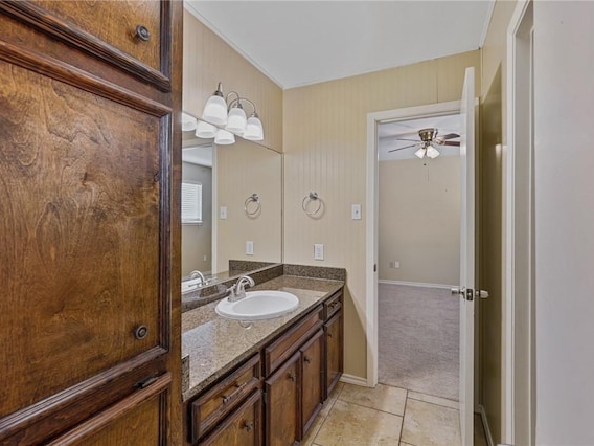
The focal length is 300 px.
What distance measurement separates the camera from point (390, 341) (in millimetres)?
3247

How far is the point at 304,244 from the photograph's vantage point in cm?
260

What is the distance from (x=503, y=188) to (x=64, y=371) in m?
1.68

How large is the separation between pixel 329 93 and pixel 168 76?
1.98 meters

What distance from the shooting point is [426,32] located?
1903 mm

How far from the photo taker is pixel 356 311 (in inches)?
95.2

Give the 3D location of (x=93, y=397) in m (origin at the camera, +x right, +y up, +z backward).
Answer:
(-0.41, -0.35, -0.60)

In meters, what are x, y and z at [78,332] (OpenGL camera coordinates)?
(-0.43, -0.22, -0.59)

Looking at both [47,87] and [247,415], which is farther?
[247,415]

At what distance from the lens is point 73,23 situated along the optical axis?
0.57 metres

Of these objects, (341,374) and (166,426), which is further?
(341,374)

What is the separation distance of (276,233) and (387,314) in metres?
2.37

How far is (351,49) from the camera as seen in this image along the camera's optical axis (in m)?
2.08

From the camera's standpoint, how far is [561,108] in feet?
1.61

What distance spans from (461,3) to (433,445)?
8.29 ft

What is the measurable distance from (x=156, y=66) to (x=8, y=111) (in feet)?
1.17

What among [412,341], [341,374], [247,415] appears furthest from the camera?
[412,341]

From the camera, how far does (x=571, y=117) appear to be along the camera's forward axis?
0.46m

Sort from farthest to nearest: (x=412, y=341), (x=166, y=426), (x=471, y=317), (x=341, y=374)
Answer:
1. (x=412, y=341)
2. (x=341, y=374)
3. (x=471, y=317)
4. (x=166, y=426)

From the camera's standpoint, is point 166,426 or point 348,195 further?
point 348,195

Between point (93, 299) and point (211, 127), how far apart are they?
61.1 inches

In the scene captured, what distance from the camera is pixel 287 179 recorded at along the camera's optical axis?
2.68 metres

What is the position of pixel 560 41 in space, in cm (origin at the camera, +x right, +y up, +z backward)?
(44, 30, -50)
